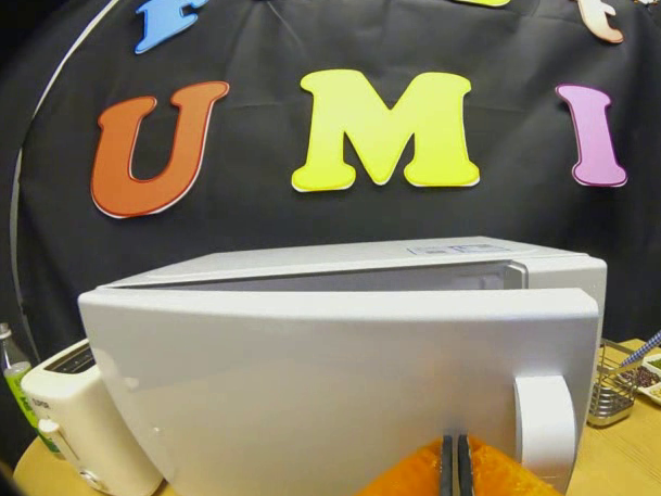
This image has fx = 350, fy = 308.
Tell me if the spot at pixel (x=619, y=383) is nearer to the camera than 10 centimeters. no
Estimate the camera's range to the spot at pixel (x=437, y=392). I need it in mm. Roughly 118 millimeters from the viewpoint.
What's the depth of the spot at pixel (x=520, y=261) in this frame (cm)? The spot at pixel (x=520, y=261) sits about 20.2 centimeters away.
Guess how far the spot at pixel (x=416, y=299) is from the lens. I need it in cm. The spot at pixel (x=416, y=299) sits about 12.4 centimeters away.
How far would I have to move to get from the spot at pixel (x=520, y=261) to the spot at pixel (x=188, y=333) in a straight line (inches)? approx 7.9 inches
